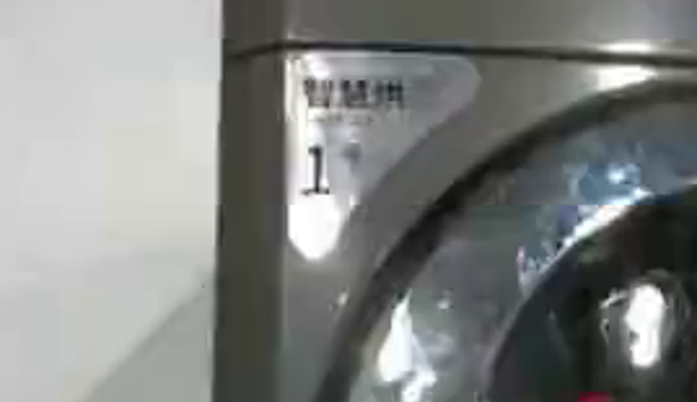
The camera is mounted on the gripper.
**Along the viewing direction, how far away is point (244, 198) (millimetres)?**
560 millimetres.

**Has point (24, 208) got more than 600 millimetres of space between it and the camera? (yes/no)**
Yes.

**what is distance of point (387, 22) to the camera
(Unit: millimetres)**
582 millimetres.

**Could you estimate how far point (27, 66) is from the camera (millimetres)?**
1364 millimetres.

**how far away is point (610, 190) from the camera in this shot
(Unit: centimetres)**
53 centimetres.

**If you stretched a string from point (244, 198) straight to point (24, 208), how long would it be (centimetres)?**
85 centimetres.

